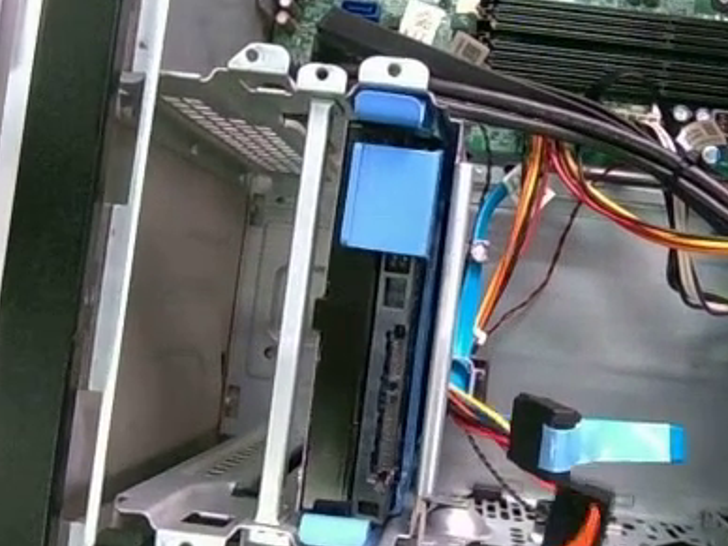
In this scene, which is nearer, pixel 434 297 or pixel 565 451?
pixel 565 451

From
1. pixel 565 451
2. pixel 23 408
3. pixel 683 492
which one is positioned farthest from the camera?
pixel 683 492

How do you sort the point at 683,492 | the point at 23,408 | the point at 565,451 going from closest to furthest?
the point at 565,451 → the point at 23,408 → the point at 683,492

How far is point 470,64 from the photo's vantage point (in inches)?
9.99

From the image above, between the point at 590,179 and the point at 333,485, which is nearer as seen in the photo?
the point at 333,485

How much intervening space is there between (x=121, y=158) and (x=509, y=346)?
0.660 feet

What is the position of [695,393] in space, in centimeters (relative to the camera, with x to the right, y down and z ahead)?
(14.9, 5.4, 31.8)

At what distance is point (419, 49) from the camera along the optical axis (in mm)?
256

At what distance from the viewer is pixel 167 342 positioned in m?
0.269

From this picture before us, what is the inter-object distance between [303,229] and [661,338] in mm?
203

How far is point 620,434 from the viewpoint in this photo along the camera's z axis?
0.464 feet

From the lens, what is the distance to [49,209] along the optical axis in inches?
7.05

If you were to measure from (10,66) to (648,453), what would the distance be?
1.148ft

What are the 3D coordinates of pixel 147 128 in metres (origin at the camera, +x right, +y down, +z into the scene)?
(-0.051, -0.034, 0.185)

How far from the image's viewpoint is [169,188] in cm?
25.9

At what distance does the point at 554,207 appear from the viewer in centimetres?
33.4

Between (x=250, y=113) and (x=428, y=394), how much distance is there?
10.2 centimetres

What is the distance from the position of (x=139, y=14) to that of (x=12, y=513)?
120mm

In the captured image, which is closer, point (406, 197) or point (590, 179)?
point (406, 197)

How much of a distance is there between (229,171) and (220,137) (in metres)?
0.046

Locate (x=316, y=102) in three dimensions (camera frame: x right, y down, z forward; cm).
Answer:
(-1.2, -4.3, 19.2)

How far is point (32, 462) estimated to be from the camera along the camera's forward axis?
0.578 feet

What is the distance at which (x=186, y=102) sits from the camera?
22.2cm
